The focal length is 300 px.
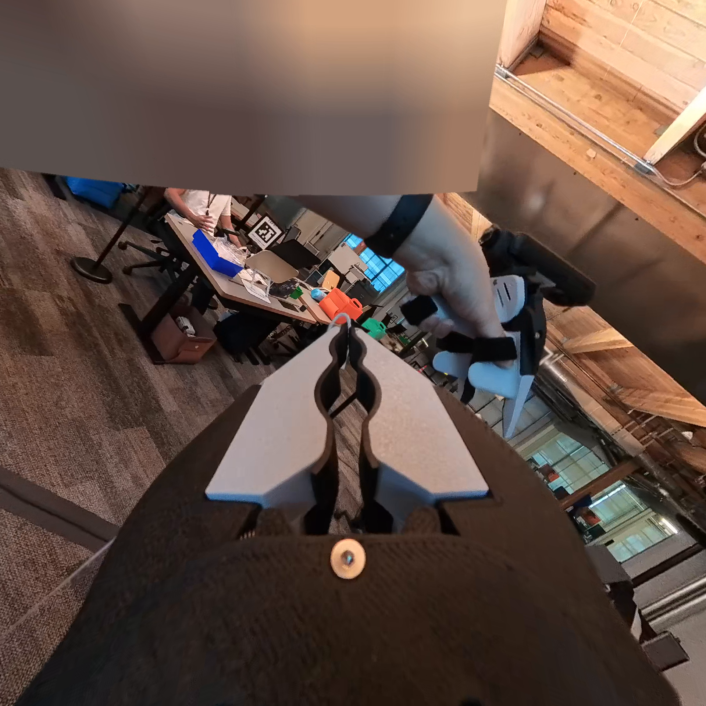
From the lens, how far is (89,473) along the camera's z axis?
129.1 cm

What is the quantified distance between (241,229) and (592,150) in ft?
11.90

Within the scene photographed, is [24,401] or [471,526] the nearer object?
[471,526]

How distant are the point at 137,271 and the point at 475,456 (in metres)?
3.23

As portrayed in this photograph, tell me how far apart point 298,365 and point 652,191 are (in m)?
2.91

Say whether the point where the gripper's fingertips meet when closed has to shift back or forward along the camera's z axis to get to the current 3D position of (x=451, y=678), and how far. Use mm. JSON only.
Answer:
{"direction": "back", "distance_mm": 115}

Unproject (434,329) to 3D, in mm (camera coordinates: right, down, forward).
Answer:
(81, -24, 294)

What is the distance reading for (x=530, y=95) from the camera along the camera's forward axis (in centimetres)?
219.4

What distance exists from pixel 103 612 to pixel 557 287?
0.36 m

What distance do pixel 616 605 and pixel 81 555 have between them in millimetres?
3700

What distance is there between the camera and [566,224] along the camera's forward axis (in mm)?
2095

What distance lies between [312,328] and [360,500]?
1740mm

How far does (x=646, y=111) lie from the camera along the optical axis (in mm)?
1962

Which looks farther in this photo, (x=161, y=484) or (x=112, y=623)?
(x=161, y=484)

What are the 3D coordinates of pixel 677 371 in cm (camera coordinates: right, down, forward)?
(202.2, 11.6, 184.3)

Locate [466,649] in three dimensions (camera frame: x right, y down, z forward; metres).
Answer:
(0.016, 0.041, 0.041)

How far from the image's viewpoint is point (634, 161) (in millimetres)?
1935

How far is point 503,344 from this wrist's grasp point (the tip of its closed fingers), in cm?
17.5

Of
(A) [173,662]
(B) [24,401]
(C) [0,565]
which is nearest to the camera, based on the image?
(A) [173,662]

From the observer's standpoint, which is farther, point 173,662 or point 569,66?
point 569,66

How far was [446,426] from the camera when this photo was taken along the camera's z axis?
8.0 cm

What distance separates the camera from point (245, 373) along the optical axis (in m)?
2.75

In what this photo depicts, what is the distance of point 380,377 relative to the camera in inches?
3.89

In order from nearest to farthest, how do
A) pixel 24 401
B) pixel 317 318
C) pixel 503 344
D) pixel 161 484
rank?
pixel 161 484 → pixel 503 344 → pixel 24 401 → pixel 317 318

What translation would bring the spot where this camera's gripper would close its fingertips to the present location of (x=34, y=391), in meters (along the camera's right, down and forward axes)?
(-1.448, 0.190, 1.196)

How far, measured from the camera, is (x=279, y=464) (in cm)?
7.0

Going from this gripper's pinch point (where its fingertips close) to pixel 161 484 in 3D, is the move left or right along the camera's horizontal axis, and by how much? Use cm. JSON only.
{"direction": "left", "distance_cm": 4.1}
